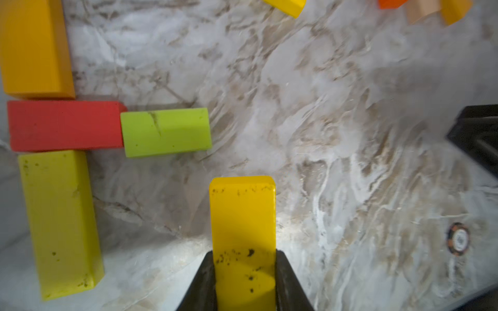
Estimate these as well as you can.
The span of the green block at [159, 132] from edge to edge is 3.1cm.
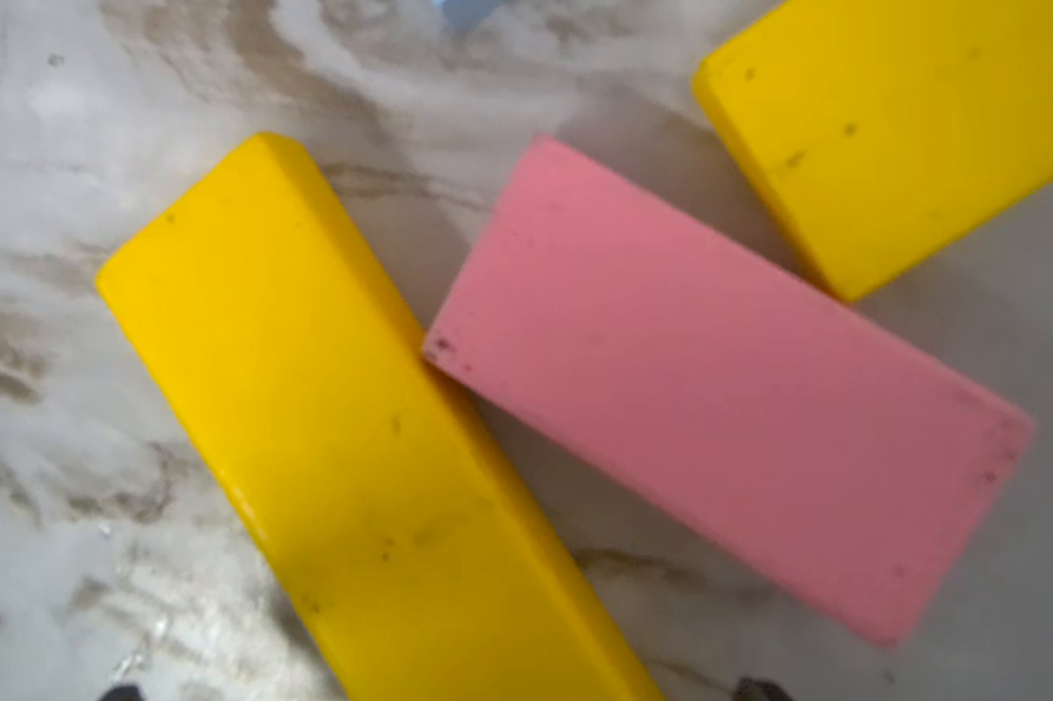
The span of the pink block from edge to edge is 2.8cm.
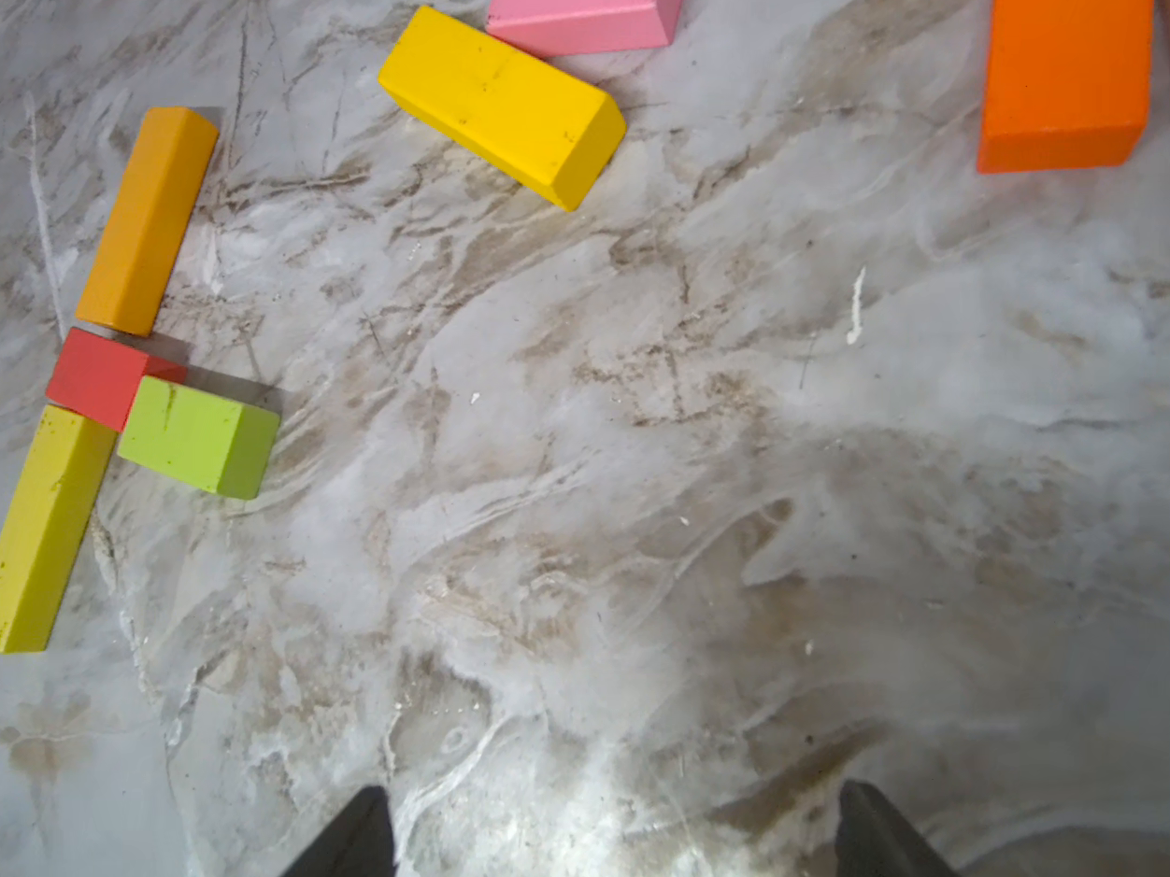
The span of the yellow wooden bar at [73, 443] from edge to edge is 3.0cm.
